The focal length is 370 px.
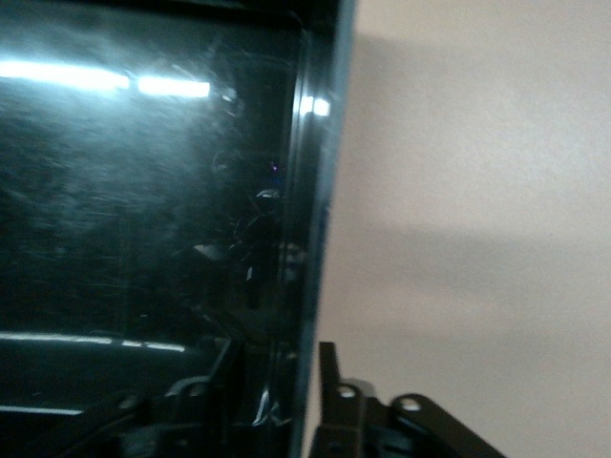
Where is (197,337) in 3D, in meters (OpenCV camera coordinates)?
(-0.055, 0.053, 0.183)

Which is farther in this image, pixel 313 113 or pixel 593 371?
pixel 593 371

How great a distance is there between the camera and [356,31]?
176 mm

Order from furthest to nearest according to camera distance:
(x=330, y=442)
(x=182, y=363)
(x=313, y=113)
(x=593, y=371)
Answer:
1. (x=593, y=371)
2. (x=182, y=363)
3. (x=313, y=113)
4. (x=330, y=442)

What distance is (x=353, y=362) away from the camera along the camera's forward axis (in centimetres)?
20.4

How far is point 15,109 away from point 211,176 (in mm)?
90

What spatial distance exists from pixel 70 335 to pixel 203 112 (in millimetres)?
127

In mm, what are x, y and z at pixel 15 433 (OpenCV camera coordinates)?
(-150, 104, 188)

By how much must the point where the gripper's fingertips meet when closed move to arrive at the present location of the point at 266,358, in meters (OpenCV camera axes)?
(-0.010, 0.005, 0.024)

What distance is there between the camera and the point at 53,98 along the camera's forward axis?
16.2 centimetres

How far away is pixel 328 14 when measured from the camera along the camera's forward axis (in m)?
0.157

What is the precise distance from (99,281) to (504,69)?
0.735 ft

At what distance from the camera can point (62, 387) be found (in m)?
0.186

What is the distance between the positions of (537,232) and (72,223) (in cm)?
23.5

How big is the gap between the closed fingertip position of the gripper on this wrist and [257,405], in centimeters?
4.8

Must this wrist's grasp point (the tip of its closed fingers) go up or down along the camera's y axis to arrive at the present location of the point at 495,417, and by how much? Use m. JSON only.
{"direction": "down", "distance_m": 0.049}

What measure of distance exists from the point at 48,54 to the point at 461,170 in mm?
201

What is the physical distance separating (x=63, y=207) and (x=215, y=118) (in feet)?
0.269

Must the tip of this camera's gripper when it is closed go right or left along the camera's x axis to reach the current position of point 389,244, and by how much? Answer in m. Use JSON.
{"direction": "right", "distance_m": 0.054}

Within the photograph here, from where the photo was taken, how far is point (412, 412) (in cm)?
10.5

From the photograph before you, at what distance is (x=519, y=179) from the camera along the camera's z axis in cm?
19.2

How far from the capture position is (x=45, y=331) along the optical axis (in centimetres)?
18.0

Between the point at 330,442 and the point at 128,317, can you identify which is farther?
the point at 128,317

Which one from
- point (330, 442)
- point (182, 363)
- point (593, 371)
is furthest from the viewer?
point (593, 371)

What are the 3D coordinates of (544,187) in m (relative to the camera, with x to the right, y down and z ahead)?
(0.125, -0.023, 0.193)

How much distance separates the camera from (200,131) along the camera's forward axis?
0.167m

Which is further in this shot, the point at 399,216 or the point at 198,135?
the point at 399,216
